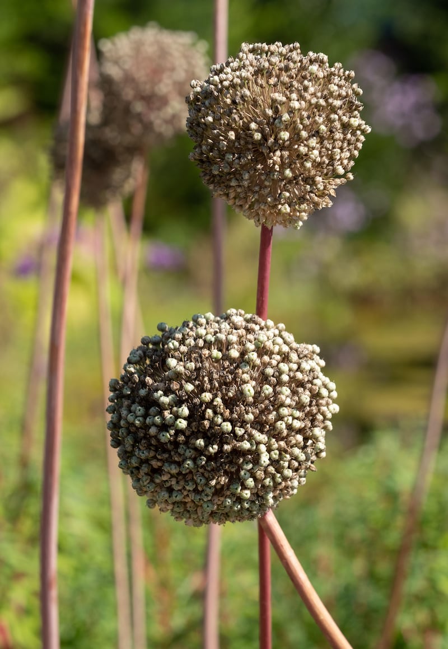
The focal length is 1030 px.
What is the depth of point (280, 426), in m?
0.420
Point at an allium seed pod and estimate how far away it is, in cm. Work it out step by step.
Position in the image: (220, 416)
Edge pixels: (119, 455), (327, 379)
Apparent size = sqrt((327 - 119)**2 + (455 - 379)**2) = 221 px
Real size ~ 9.2 cm
Depth = focal length * real size / apparent size = 1030 * 9.2 / 221 = 42.9 cm
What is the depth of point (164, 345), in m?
0.441
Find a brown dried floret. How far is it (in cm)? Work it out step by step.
Position in the image: (275, 131)
Edge pixels: (273, 44), (280, 224)
Apparent size = sqrt((280 - 273)**2 + (224 - 44)**2) = 180 px
Real size ~ 7.4 cm
Depth = focal length * real size / apparent size = 1030 * 7.4 / 180 = 42.3 cm
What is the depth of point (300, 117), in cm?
42.1
